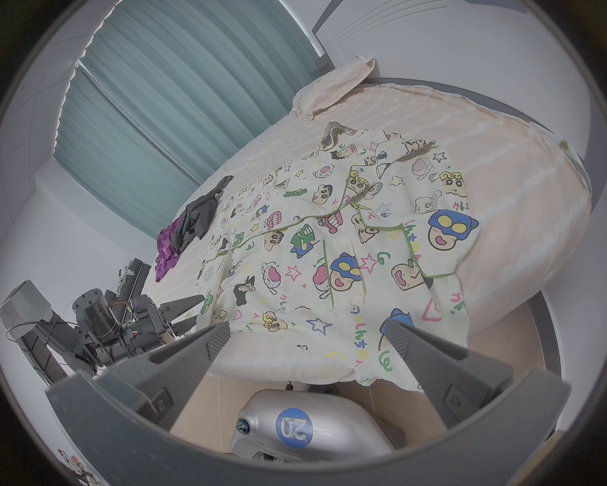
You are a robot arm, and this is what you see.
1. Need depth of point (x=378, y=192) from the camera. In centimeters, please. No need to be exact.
Depth: 22 centimeters.
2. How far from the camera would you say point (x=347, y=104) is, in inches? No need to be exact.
20 inches or so.
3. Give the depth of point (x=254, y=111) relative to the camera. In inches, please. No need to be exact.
Roughly 48 inches.
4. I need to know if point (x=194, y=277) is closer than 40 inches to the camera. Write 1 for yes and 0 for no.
1
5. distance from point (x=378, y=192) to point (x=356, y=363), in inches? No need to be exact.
Looks like 9 inches.
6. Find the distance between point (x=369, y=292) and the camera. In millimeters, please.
Estimated at 161 millimeters.
